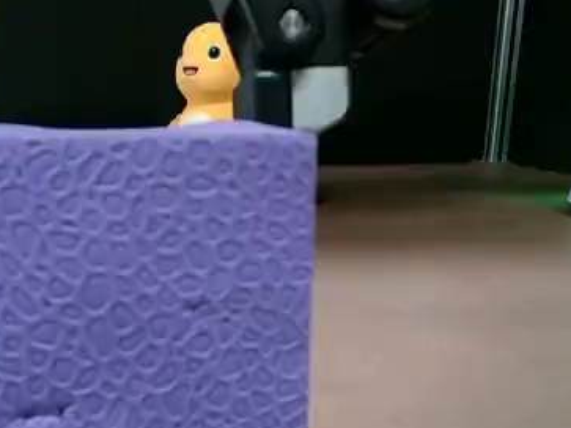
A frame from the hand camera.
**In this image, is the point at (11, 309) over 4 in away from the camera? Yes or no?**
no

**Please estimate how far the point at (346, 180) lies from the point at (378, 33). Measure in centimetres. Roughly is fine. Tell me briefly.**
As the crow flies, the point at (346, 180) to the point at (378, 33) is 99 cm.

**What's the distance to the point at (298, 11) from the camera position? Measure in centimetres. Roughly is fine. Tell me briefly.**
The depth of the point at (298, 11) is 12 cm.

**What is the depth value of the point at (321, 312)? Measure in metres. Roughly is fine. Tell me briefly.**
Looking through the camera, the point at (321, 312) is about 0.40 m away.

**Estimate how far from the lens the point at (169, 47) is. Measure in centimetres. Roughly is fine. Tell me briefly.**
The range from the camera to the point at (169, 47) is 127 cm.

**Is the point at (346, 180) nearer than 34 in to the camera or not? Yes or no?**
no

